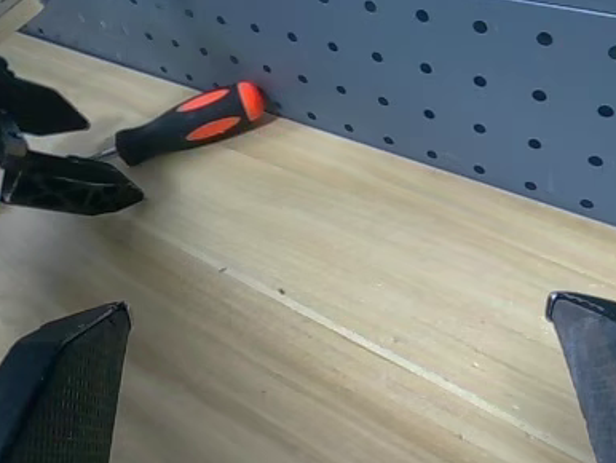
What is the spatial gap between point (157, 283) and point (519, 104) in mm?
184

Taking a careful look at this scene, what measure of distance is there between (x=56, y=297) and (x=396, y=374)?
178 millimetres

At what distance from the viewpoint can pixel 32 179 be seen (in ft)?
0.959

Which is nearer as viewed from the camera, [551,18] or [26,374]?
[26,374]

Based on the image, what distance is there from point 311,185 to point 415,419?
140mm

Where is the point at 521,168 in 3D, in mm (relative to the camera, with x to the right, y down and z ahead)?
(95, -28, 286)

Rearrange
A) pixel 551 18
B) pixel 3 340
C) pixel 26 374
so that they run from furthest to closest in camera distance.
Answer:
pixel 3 340, pixel 551 18, pixel 26 374

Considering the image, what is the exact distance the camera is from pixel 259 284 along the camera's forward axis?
296 millimetres

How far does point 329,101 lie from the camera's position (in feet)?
1.099

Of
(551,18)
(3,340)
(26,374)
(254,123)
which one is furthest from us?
(254,123)

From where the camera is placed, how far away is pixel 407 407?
243 millimetres

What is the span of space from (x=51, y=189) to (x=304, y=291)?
0.134 meters

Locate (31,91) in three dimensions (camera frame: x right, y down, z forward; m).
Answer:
(-0.135, -0.068, 0.303)

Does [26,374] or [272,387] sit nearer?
[26,374]

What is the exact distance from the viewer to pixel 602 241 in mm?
277

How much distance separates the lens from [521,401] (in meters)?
0.237

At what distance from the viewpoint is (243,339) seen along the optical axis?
27.7 cm

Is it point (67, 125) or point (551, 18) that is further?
point (67, 125)

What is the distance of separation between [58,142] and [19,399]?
366 millimetres

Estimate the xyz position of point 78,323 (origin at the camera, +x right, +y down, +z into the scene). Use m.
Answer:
(-0.033, 0.013, 0.087)

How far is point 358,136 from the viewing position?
0.344 meters

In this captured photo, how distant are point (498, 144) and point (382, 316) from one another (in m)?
0.093

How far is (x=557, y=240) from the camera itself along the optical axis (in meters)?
0.283
